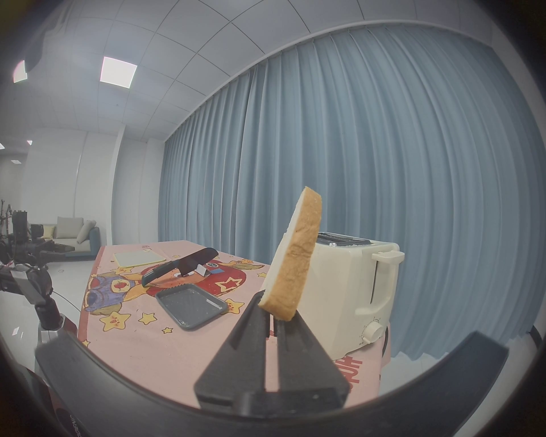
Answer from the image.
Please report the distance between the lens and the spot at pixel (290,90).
104.0 centimetres

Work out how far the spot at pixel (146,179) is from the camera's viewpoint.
283.6 centimetres

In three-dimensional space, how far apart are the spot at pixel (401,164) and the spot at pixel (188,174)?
250.7 centimetres

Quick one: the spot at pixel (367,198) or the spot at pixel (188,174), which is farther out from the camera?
the spot at pixel (188,174)

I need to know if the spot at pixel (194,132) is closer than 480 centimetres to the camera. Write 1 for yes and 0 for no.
1

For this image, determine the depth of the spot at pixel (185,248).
71.9 centimetres

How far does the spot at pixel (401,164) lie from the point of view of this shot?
63.6 centimetres

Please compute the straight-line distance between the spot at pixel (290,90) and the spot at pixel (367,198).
111.9 centimetres

